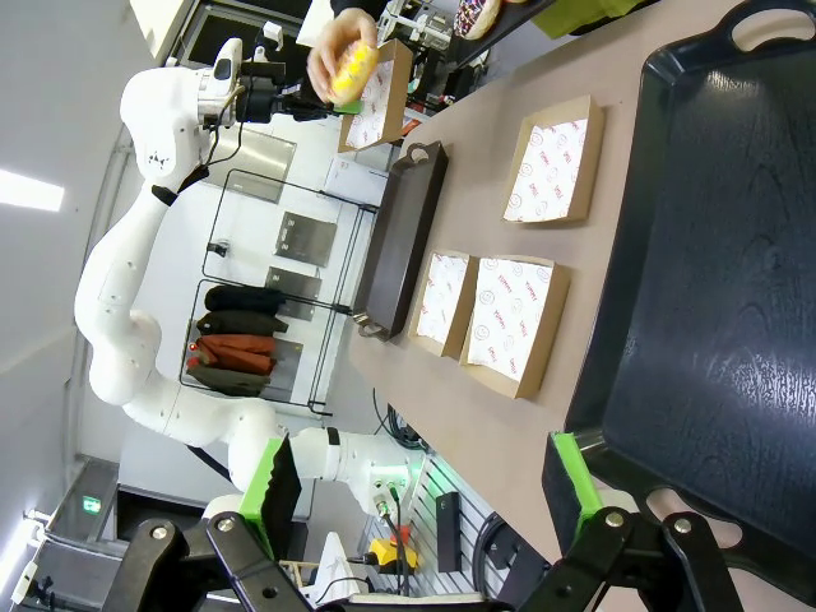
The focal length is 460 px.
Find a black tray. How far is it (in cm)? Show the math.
Pixel: (389, 274)
Edge pixels: (373, 336), (424, 145)
Span in pixels = sqrt((424 - 373)^2 + (336 - 145)^2) = 198 px
Actual span: about 41.8 cm
Distance from the camera = focal length * actual span / span in pixels = 460 * 41.8 / 198 = 97.1 cm
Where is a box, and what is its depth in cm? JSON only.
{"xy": [556, 156], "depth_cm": 49.8}
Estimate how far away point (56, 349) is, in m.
2.752
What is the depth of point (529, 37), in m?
2.238
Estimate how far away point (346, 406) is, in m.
3.820
